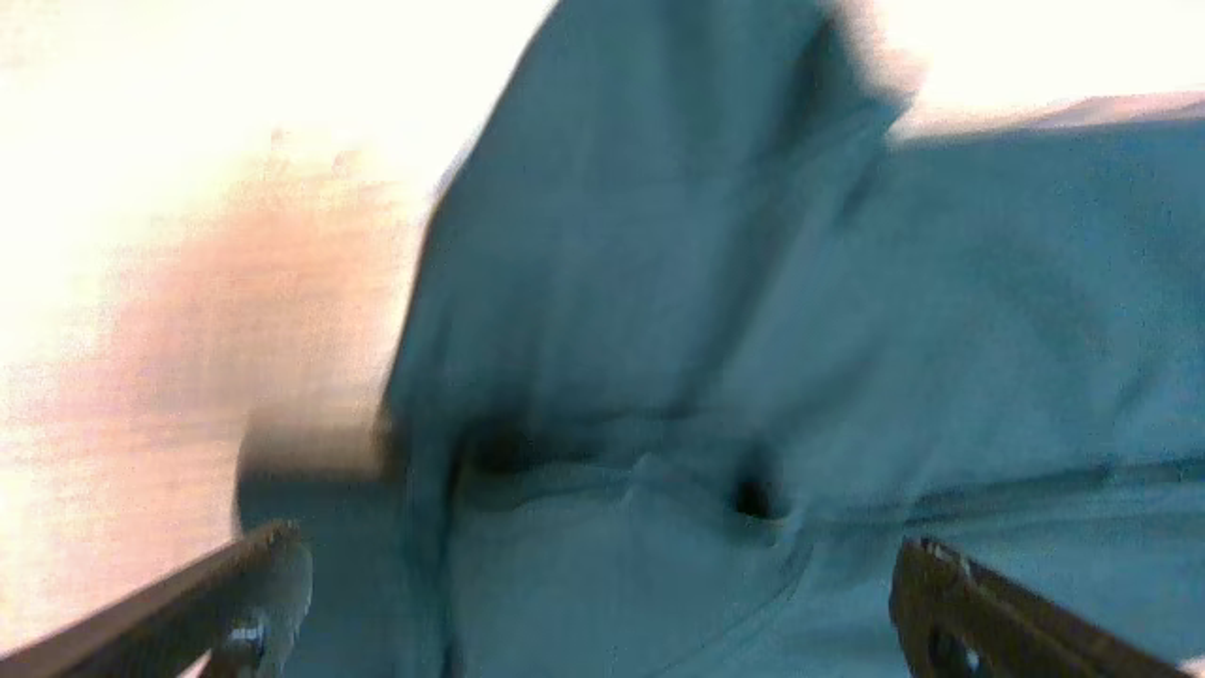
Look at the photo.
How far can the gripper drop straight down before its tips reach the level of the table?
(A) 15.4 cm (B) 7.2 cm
A
